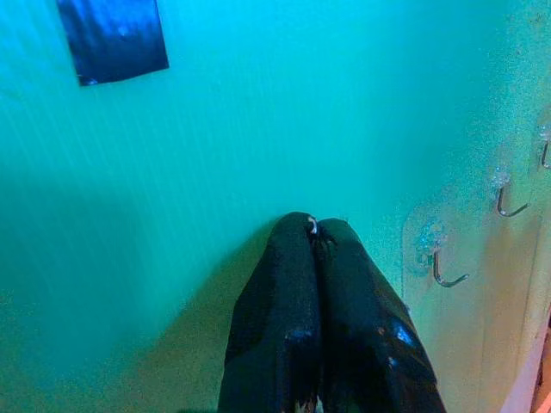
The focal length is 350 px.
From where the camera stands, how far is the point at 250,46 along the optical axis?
0.08 metres

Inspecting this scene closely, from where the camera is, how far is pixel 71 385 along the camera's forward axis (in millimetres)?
76

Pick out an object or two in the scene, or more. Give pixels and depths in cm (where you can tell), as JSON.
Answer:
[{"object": "ring", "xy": [312, 225]}, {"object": "hook", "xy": [438, 277], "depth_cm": 18.4}]

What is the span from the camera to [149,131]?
7.3cm

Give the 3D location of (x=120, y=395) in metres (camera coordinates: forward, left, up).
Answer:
(0.084, 0.038, -0.046)

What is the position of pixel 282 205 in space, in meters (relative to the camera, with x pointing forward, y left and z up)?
(0.102, -0.001, 0.000)

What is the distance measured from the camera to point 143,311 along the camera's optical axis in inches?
3.25

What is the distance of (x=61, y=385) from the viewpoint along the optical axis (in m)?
0.07

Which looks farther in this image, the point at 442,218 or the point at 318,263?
the point at 442,218

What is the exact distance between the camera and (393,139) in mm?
128

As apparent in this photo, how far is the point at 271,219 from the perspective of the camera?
3.96 inches

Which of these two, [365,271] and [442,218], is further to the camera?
[442,218]

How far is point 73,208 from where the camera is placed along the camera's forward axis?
0.07 meters

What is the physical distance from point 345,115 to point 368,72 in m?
0.02

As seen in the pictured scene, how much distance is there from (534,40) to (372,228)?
6.66 inches

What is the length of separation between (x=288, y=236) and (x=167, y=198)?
0.100ft

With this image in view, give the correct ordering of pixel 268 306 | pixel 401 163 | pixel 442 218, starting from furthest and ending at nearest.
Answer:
1. pixel 442 218
2. pixel 401 163
3. pixel 268 306

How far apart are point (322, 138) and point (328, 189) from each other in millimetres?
17
